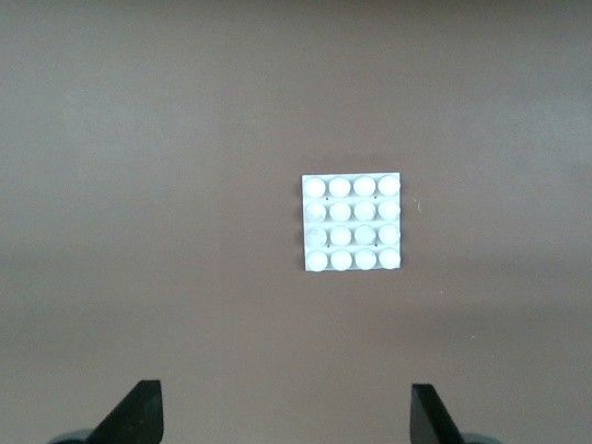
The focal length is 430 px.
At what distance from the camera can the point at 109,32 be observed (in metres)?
0.548

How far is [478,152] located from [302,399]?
0.415 meters

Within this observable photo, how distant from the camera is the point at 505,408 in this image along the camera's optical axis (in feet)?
1.891

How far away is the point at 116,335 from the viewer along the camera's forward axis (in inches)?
23.31

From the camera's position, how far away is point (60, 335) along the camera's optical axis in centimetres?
59.6

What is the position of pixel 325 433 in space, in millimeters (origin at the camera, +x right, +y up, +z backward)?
(42, -304, -594)

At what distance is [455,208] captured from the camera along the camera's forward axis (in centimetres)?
55.0

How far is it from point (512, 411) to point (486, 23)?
1.732 feet

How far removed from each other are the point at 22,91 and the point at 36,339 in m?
0.332

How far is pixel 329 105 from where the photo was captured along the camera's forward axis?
544mm

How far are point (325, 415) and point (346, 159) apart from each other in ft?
1.181

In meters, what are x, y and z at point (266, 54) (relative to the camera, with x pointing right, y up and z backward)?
(-0.037, 0.211, -0.541)

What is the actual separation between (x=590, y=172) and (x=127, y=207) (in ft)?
2.008

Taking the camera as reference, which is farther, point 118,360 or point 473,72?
point 118,360

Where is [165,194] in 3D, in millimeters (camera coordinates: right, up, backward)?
(-170, 36, -567)

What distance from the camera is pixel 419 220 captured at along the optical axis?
0.555 m

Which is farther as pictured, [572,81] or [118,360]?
[118,360]

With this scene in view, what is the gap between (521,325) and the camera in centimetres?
56.2

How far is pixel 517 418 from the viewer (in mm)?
577

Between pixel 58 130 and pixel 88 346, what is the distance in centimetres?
29.3
